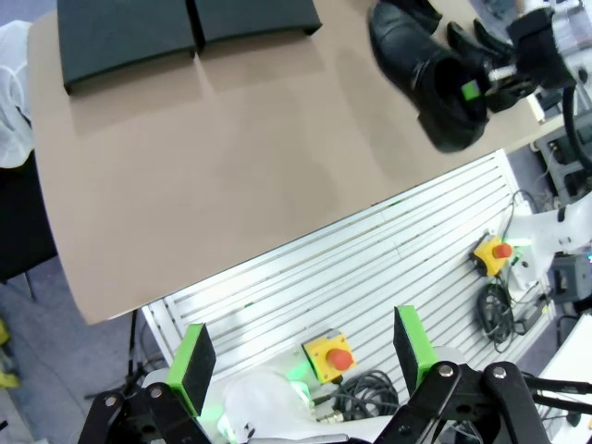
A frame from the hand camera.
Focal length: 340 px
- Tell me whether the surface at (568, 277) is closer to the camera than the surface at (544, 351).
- Yes
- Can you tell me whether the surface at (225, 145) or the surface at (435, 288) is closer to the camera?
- Between the surface at (225, 145) and the surface at (435, 288), the lens is nearest to the surface at (225, 145).
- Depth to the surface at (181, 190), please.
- The distance between the lens and the surface at (181, 190) is 47.4 cm.
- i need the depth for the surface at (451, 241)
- Along the camera's viewing axis, the surface at (451, 241) is 77.4 cm out.
